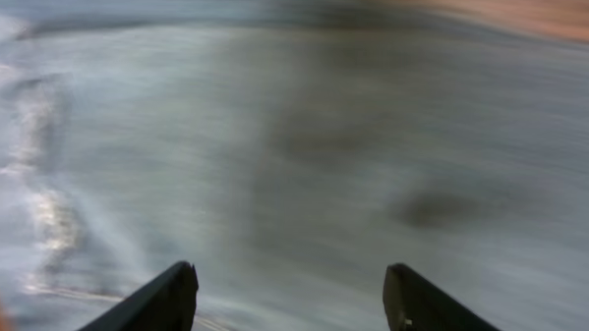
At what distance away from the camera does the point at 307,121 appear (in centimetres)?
13.6

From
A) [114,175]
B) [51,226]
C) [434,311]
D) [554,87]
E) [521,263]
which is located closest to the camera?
[434,311]

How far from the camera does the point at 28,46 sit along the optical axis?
6.26 inches

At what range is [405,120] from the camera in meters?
0.126

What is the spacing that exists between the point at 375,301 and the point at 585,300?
84 mm

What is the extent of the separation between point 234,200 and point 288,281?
0.051 meters

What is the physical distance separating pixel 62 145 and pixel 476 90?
205mm

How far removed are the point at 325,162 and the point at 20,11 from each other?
16.8 centimetres

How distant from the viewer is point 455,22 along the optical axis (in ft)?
0.365

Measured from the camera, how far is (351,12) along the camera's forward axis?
11.8 centimetres

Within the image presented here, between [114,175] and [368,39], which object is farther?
[114,175]

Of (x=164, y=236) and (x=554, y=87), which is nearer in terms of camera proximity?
(x=554, y=87)

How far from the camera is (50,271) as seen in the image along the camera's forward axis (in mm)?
214

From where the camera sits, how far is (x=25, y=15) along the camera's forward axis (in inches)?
6.04

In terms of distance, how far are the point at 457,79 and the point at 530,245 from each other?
0.245 feet

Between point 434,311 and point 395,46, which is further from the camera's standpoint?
point 395,46

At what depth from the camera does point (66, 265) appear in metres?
0.208

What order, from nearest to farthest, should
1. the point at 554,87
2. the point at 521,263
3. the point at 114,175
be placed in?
the point at 554,87
the point at 521,263
the point at 114,175

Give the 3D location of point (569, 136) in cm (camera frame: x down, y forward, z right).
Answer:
(-1.1, 11.4, 9.8)

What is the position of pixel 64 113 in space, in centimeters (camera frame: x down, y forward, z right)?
(-2.8, 16.7, -12.3)

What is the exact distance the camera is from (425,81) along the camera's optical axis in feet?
0.394

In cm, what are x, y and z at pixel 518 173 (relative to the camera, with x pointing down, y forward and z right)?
(0.3, 12.3, 8.6)

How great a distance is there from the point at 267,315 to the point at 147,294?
0.403 feet
